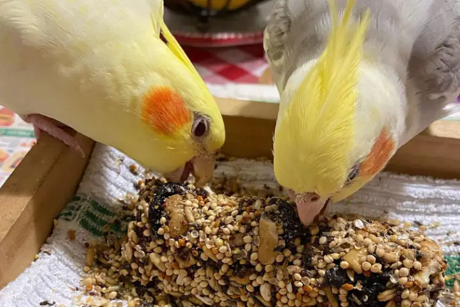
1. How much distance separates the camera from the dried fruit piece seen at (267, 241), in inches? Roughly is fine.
9 in.
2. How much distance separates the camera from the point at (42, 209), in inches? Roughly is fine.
10 in.
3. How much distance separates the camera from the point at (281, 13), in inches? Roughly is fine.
11 in.
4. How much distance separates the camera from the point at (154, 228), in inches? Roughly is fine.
9 in.
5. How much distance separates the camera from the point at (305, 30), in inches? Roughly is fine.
10 in.
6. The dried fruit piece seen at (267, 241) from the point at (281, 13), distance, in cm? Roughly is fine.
9 cm.
